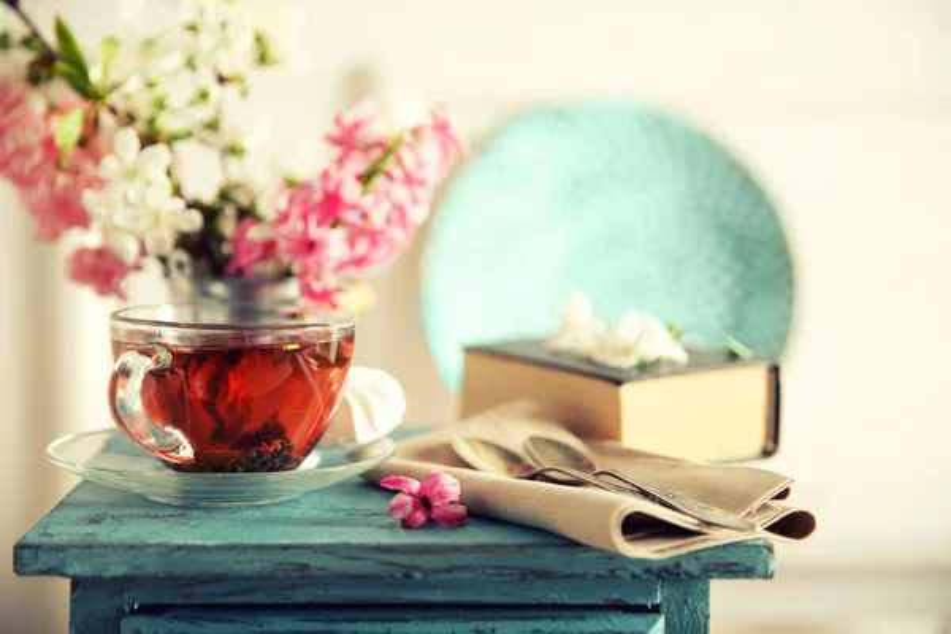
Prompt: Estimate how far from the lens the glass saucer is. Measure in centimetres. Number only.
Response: 60.4

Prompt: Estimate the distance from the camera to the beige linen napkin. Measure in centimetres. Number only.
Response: 56.5

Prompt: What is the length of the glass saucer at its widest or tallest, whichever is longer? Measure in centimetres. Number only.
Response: 13.0

